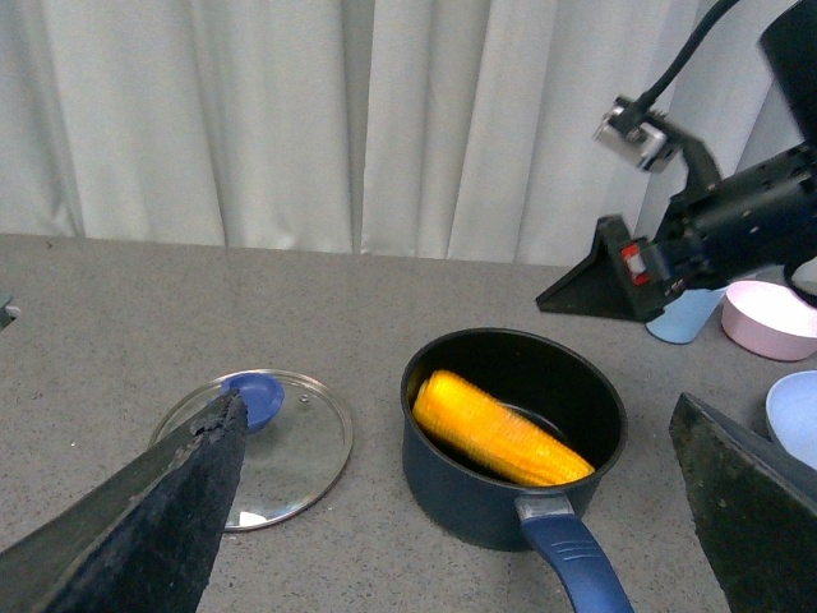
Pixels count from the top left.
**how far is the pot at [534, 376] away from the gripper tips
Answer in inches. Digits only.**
14.6

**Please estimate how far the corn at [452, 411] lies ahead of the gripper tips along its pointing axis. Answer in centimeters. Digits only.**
21.8

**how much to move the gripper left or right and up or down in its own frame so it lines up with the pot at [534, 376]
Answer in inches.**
4.1 right; 8.2 down

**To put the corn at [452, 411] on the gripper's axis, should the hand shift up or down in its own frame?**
down

